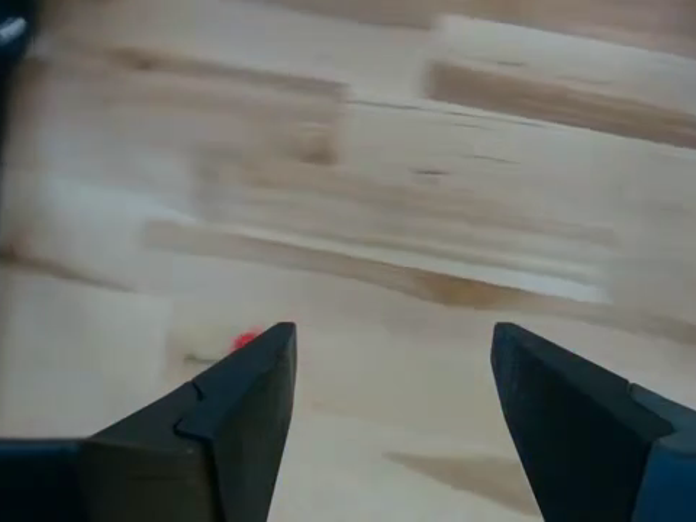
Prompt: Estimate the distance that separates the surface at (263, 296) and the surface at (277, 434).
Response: 17.5 cm

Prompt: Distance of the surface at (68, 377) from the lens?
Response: 27.2 cm

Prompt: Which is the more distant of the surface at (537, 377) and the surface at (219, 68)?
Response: the surface at (219, 68)

